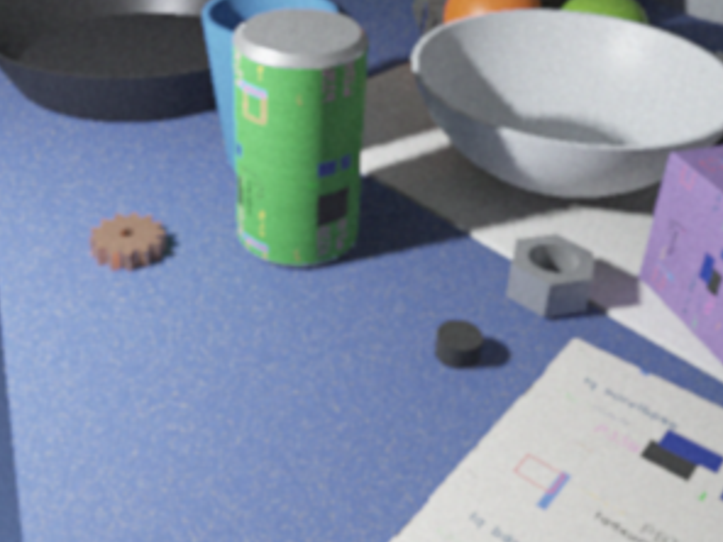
Could you figure out which of the pan near [135, 25] and the nut near [545, 286] is farther away? Answer: The pan
Pixel [113, 457] or pixel [633, 8]: which one is farther away from the camera? Answer: Pixel [633, 8]
How far back from the lens is pixel [548, 135] (centimeters)? Round it. Answer: 61cm
Depth estimate for pixel [25, 42], please. Use centimeters. Round it. Answer: 69cm
Check: pixel [57, 428] nearer than 20cm to camera? Reply YES or NO. Answer: NO
What depth does the camera see pixel [677, 279] at (centimeters)? Round it. Answer: 47cm
the depth at pixel [228, 128] (centimeters)? Round it. Answer: 55cm
